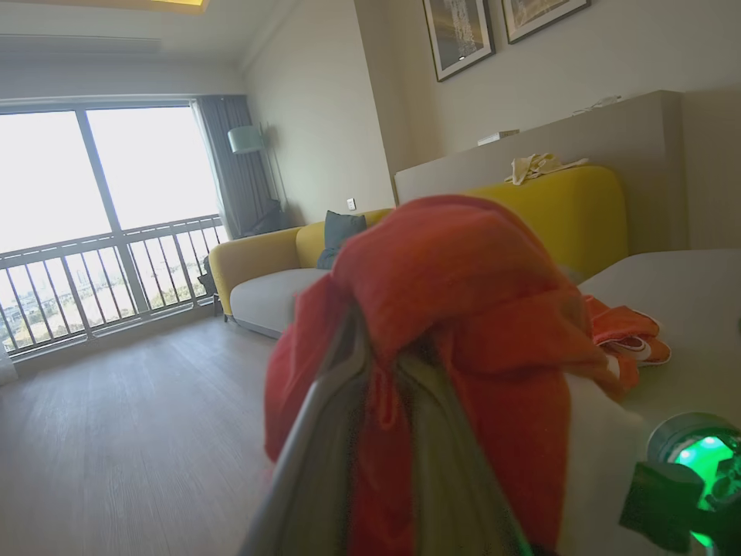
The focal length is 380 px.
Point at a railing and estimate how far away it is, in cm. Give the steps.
Pixel: (61, 290)
Edges: (94, 236), (112, 325)
Span in the image = √((112 − 94)² + (325 − 236)²) = 91 px
Physical span ≈ 72.8 cm
Distance = focal length × physical span ÷ span in the image = 380 × 72.8 ÷ 91 = 304.0 cm
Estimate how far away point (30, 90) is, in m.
2.494
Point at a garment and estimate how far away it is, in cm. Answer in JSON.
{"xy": [455, 284], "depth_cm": 8.3}
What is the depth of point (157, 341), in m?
2.889
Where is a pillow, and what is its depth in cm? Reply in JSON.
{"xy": [343, 225], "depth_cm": 214.9}
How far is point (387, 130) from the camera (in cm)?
225.6
